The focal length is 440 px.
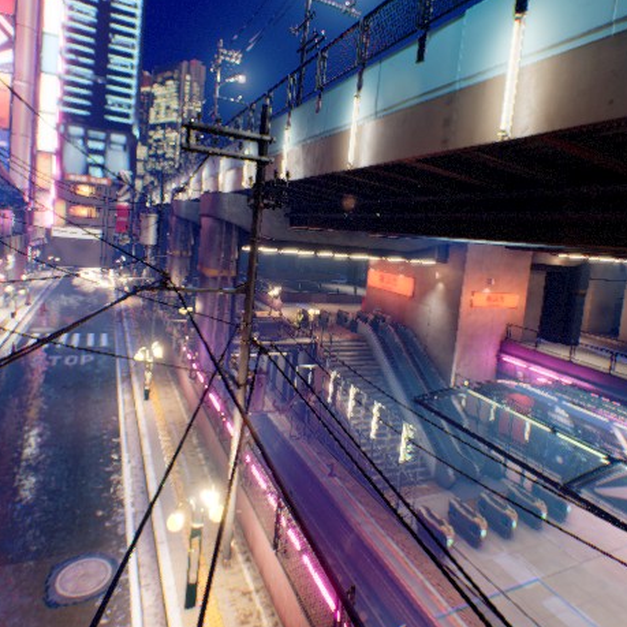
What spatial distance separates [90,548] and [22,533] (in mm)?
1779

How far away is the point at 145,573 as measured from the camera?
10.2m

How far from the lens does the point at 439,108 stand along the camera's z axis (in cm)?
825

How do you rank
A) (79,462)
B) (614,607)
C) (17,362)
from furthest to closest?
(17,362) > (614,607) > (79,462)

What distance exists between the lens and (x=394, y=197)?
15369 mm

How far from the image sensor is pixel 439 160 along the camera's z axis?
32.6ft

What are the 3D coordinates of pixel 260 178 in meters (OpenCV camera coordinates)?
(-1.10, -2.85, 8.81)

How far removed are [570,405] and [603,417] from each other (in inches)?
52.9

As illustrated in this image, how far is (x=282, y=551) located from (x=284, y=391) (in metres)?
26.7

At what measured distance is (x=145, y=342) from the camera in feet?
88.8

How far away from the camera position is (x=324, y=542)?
22.3 meters

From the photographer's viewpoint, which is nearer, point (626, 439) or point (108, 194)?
point (626, 439)

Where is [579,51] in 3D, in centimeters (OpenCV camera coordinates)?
(372, -367, 568)

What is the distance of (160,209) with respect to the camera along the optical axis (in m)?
22.9

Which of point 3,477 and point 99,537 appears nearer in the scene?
point 99,537

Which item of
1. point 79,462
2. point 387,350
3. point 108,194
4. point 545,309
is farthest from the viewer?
point 108,194

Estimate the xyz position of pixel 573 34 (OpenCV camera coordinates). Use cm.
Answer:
(366, -394, 572)

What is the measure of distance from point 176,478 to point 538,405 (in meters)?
25.2

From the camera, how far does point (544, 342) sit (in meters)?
38.4

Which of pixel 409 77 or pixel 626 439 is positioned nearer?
pixel 409 77

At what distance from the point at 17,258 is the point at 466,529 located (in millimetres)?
36721

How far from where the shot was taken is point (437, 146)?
27.2 ft

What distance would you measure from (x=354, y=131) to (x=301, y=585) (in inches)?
395
